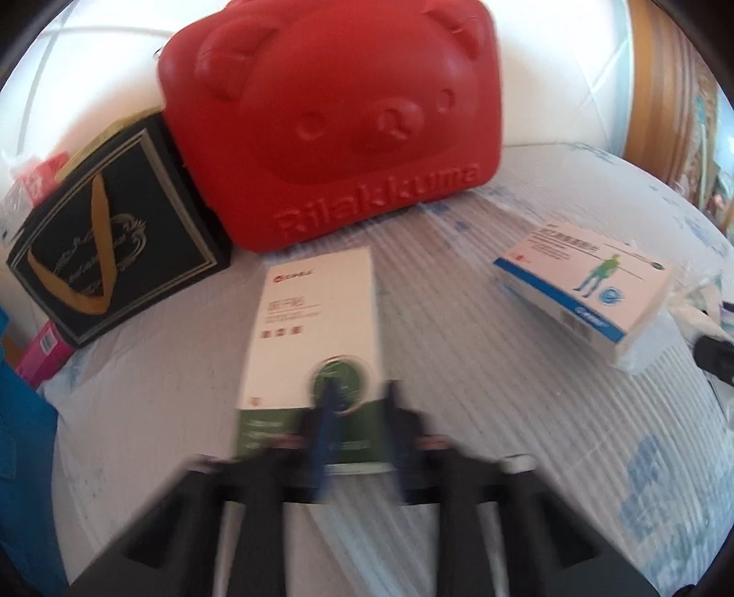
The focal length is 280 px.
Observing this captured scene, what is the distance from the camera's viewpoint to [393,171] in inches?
8.40

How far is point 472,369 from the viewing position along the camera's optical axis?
16.2 centimetres

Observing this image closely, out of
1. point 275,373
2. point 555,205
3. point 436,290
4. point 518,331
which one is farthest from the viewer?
point 555,205

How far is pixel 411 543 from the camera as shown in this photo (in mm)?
106

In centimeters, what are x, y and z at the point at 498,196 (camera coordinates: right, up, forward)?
(15.6, 13.3, 27.6)

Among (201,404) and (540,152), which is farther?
(540,152)

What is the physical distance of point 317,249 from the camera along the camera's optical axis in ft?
0.851

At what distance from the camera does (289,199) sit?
0.670ft

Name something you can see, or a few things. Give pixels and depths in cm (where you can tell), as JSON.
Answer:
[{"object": "black gift box", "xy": [110, 248]}, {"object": "closed red bear-shaped case", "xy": [330, 119], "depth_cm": 15.8}]

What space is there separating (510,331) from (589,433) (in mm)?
89

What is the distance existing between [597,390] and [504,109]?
44.6 cm

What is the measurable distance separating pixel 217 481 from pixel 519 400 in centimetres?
15.7

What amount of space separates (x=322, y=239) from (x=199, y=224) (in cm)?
12.3

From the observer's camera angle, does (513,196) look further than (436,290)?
Yes

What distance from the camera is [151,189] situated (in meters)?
0.179

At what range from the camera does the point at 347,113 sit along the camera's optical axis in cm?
15.8

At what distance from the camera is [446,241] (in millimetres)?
235

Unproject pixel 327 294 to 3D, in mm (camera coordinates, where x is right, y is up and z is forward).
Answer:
(-21, 12, 173)
